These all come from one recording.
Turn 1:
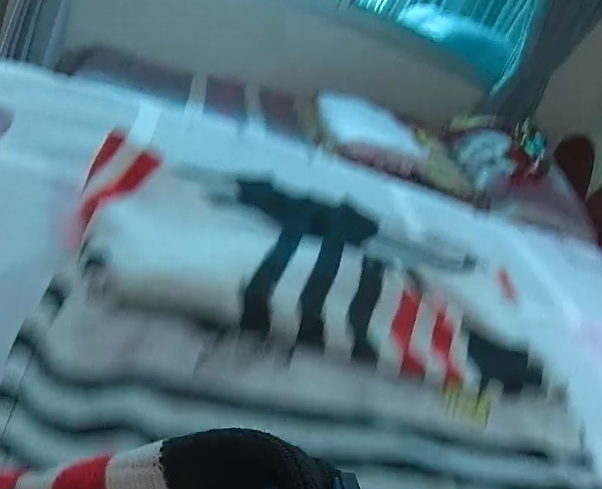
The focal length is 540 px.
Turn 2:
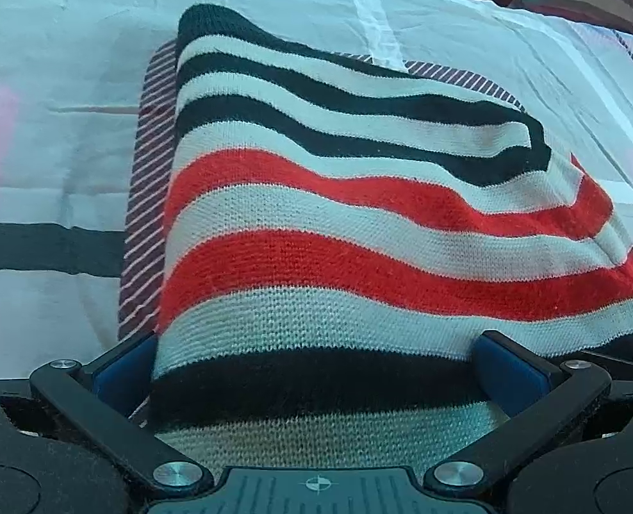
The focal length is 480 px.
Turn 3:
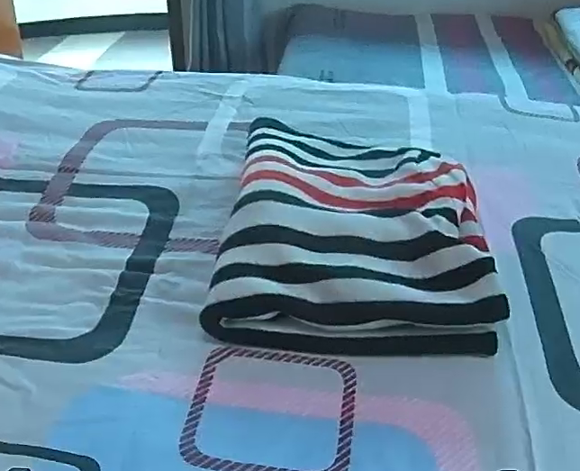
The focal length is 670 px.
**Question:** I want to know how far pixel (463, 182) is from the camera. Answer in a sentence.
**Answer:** Relative to the camera, pixel (463, 182) sits at a depth of 23.7 inches.

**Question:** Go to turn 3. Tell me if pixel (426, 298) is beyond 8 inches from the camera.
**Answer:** Yep

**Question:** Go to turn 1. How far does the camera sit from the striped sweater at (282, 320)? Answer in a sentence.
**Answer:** The depth of the striped sweater at (282, 320) is 13.5 inches.

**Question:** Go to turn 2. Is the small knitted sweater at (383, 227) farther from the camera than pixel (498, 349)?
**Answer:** Yep

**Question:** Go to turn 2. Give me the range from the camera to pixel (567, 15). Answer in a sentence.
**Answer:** The camera sees pixel (567, 15) at a depth of 43.4 inches.

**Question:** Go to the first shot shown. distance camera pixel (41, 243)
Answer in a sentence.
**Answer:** Along the camera's viewing axis, pixel (41, 243) is 14.1 inches out.

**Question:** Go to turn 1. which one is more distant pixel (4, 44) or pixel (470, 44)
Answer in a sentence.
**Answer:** Between pixel (4, 44) and pixel (470, 44), the one lying at greater depth is pixel (470, 44).

